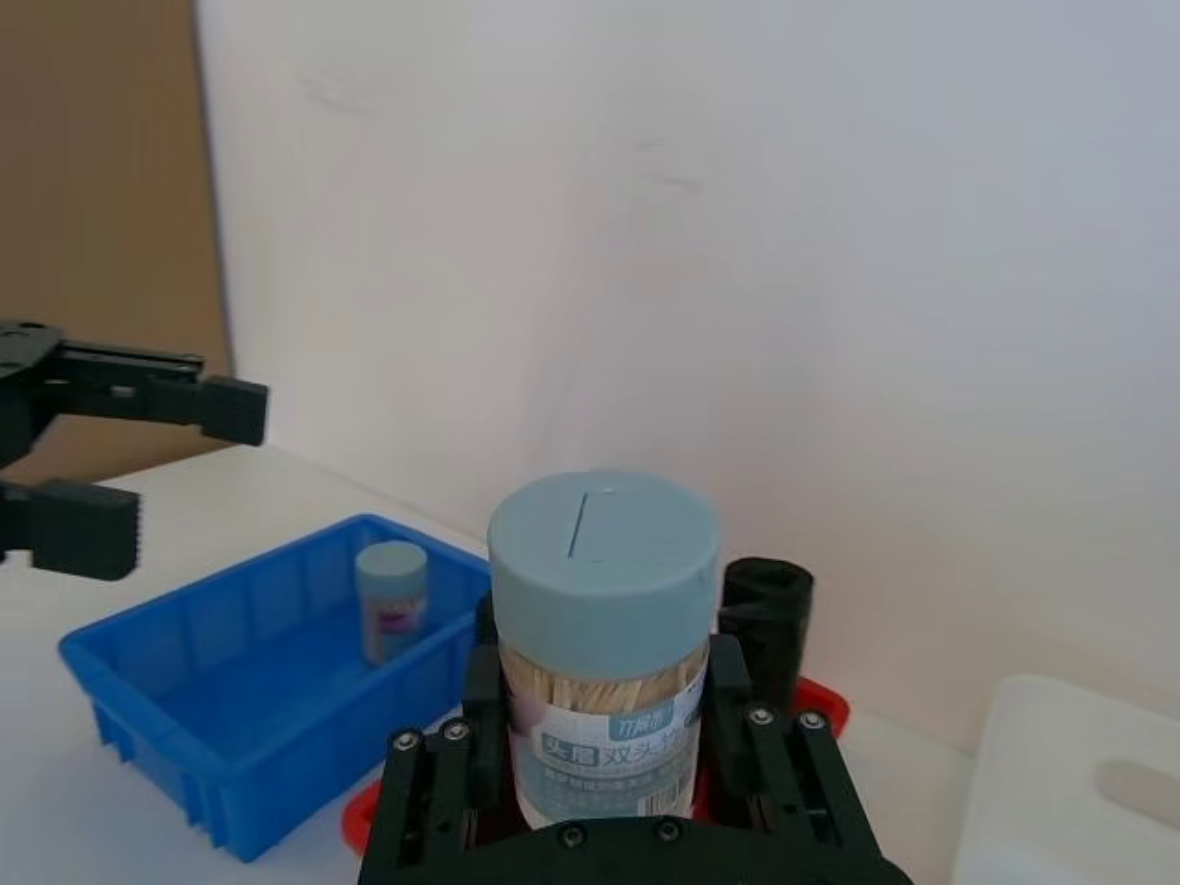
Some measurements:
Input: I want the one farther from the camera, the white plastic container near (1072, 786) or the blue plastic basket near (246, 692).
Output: blue plastic basket
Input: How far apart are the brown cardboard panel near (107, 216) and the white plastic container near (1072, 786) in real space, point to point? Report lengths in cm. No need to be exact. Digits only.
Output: 91
